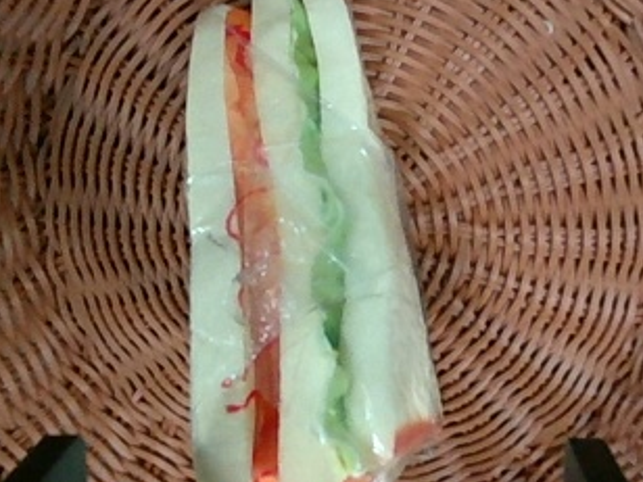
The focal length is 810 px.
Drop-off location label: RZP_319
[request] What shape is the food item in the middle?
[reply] Long and narrow, like a wedge
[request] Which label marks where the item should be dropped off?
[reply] RZP_319
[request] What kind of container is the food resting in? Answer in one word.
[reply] Basket
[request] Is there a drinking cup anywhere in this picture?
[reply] No, there is no cup in view.
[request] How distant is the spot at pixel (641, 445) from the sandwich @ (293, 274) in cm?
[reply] 14.4 cm.
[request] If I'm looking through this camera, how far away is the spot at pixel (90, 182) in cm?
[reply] 28.5 cm.
